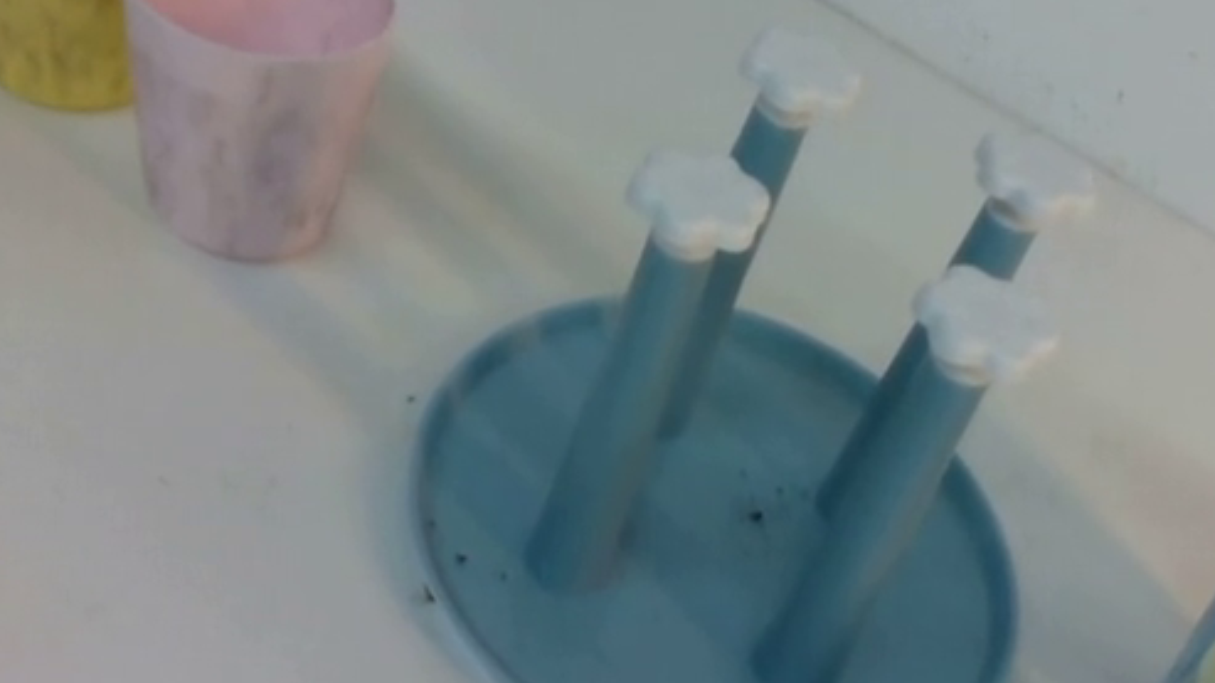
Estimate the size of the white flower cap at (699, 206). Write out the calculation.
Actual size ≈ 2.9 cm
Edges: (646, 159), (745, 247)
Apparent size = sqrt((745 - 646)^2 + (247 - 159)^2) = 132 px
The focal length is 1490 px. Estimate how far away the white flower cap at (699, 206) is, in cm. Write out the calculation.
Distance from the camera = focal length * actual size / apparent size = 1490 * 2.9 / 132 = 32.7 cm
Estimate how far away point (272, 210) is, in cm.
45.7
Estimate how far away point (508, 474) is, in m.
0.443
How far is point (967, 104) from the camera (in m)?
0.689
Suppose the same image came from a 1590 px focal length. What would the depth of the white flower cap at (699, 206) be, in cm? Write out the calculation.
Distance from the camera = focal length * actual size / apparent size = 1590 * 2.9 / 132 = 34.9 cm
